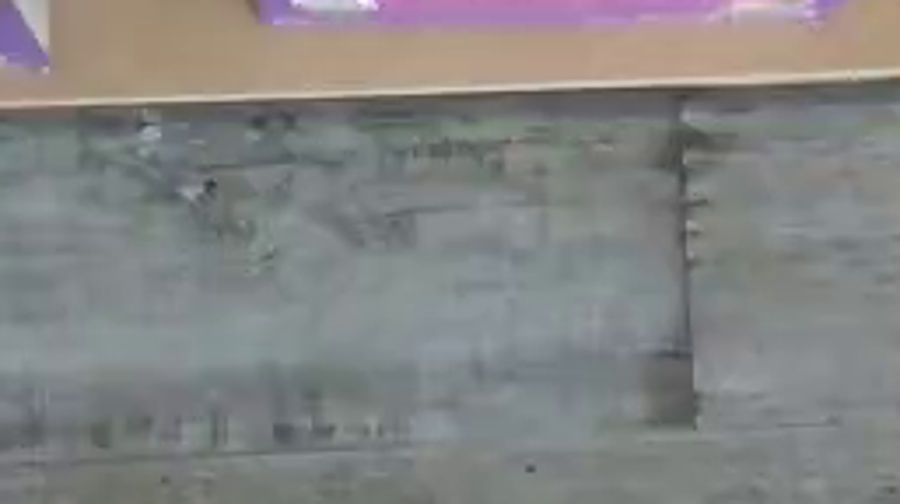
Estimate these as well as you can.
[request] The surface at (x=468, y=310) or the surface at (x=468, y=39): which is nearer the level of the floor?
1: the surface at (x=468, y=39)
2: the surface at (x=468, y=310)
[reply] 2
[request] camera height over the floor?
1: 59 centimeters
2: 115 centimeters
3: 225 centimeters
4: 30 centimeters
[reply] 1
